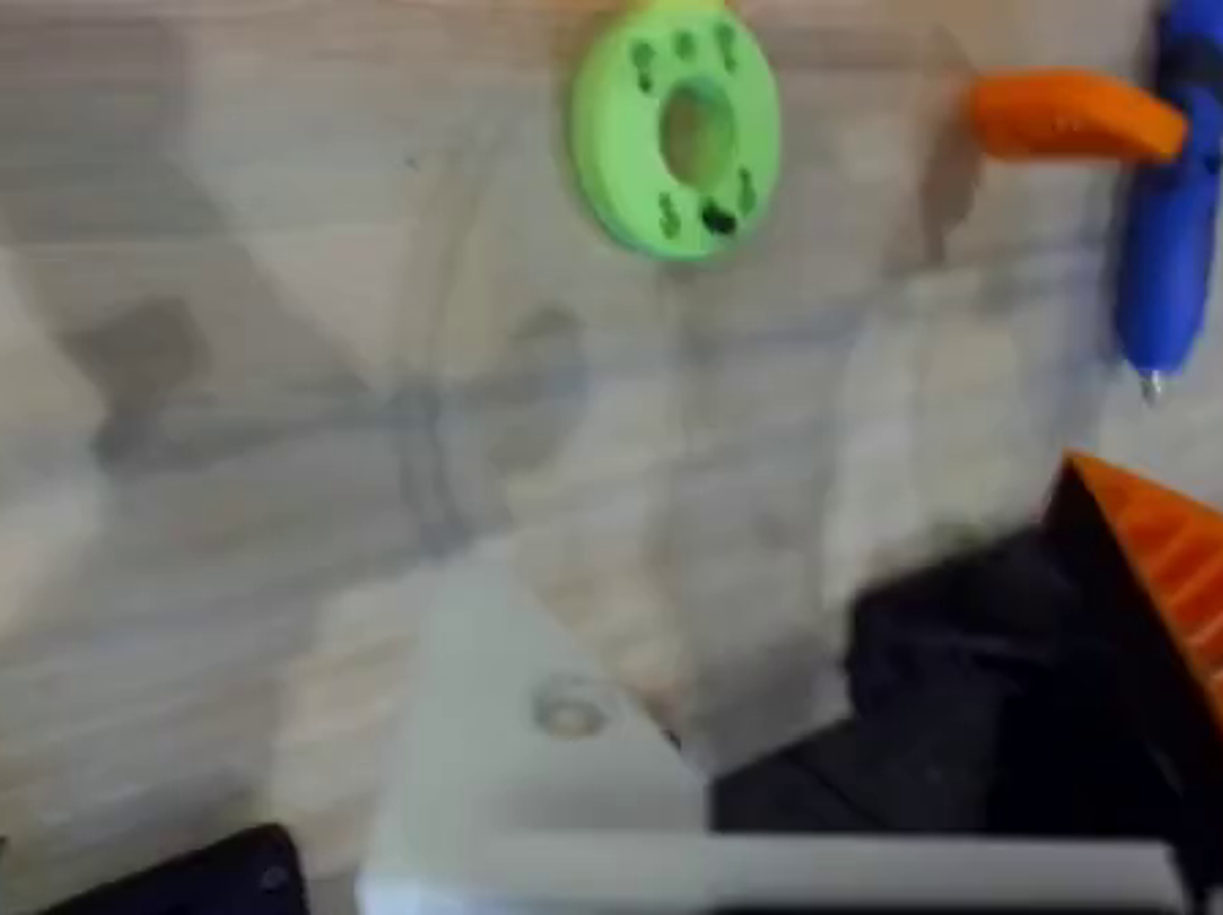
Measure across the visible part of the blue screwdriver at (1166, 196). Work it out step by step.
True span ≈ 5.1 cm
Opposite edges: (1132, 192), (1218, 203)
Span in pixels = √((1218 - 1132)² + (203 - 192)²) = 87 px
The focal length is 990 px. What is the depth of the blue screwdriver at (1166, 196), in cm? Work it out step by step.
Distance = focal length · true span / span in pixels = 990 · 5.1 / 87 = 58.0 cm
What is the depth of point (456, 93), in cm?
33.3
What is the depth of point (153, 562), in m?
0.301
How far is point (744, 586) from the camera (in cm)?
45.7
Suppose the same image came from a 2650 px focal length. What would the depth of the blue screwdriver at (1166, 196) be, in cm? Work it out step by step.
Distance = focal length · true span / span in pixels = 2650 · 5.1 / 87 = 155.3 cm
